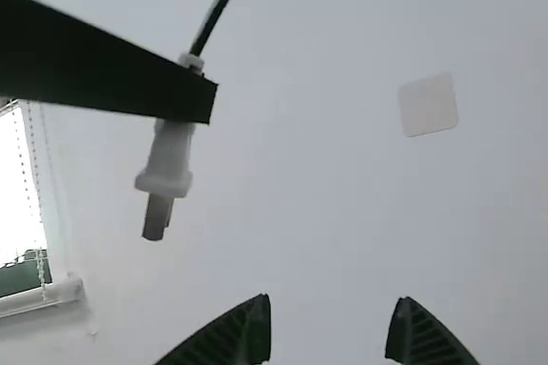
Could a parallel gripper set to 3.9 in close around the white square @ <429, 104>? yes
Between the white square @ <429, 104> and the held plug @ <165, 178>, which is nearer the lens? held plug
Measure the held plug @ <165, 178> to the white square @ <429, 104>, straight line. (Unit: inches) 14.6
